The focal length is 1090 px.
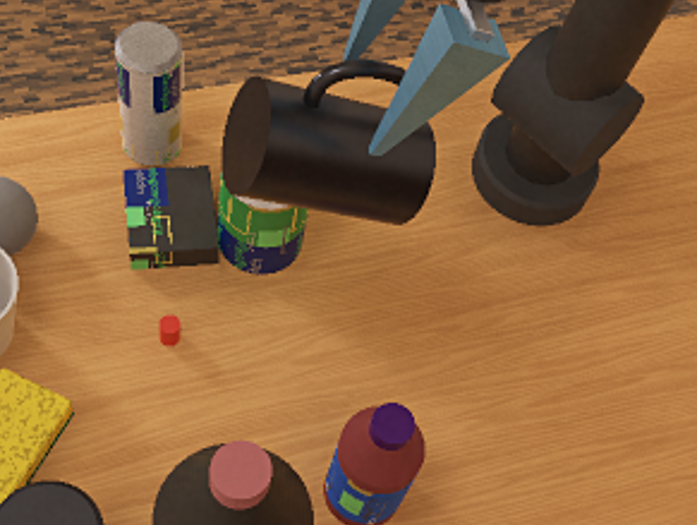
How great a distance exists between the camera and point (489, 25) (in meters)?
0.528

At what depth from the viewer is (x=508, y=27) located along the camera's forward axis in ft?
7.438

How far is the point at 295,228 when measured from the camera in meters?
0.891

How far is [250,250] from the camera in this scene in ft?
2.958

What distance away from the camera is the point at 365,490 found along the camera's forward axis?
2.501 feet

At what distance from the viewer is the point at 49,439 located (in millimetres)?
818

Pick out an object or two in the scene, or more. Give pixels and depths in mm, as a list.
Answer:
- bottle (374,466): 744 mm
- sponge (3,439): 808 mm

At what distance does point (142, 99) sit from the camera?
89.5cm

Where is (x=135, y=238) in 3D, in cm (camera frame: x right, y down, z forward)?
(-17.7, -1.9, 90.8)

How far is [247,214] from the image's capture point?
858 millimetres
